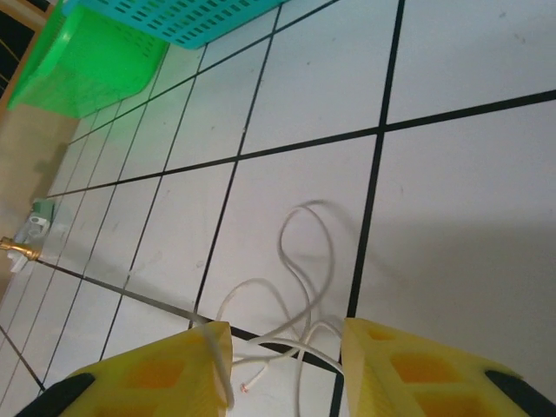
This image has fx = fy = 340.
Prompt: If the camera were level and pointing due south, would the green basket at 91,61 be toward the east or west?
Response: East

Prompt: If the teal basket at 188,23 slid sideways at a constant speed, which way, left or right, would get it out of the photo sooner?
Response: Left

